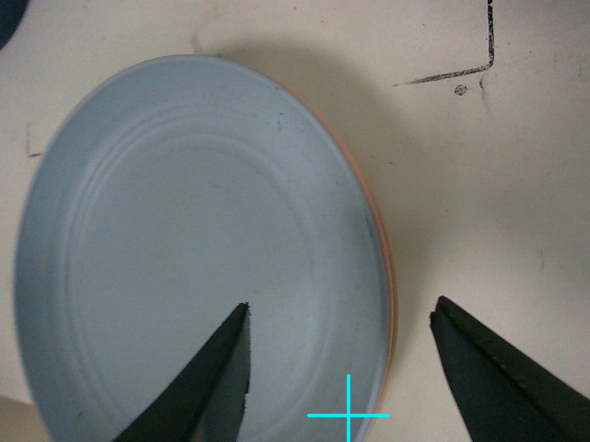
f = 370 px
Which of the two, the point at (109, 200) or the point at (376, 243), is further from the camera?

the point at (109, 200)

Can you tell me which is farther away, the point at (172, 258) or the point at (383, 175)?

the point at (172, 258)

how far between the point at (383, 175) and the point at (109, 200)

approximately 16.6 cm

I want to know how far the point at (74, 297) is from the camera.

approximately 23.4 cm

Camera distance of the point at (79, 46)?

approximately 27.8 cm

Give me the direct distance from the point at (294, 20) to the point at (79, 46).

approximately 18.6 cm

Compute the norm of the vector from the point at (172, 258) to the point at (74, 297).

approximately 8.1 cm

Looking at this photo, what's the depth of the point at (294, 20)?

approximately 19.4 cm

